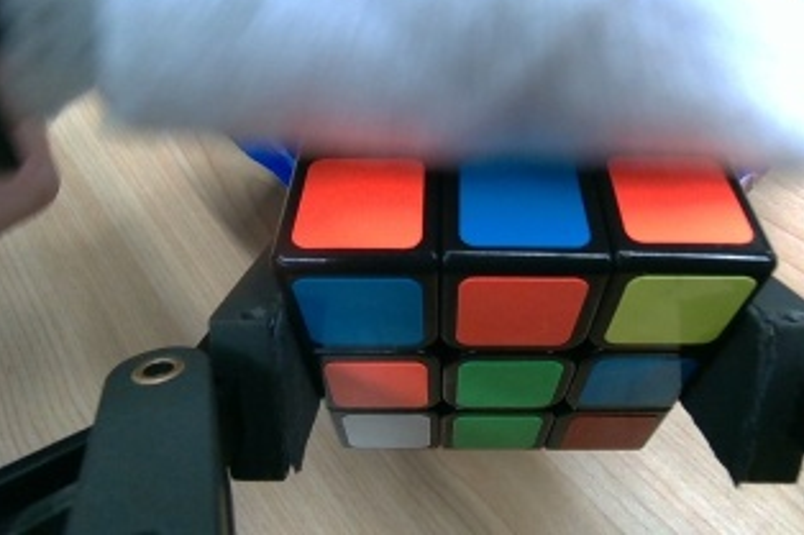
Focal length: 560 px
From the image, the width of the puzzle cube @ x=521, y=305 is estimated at 2.2 in.
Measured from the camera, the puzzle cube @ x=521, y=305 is 2.7 in away.
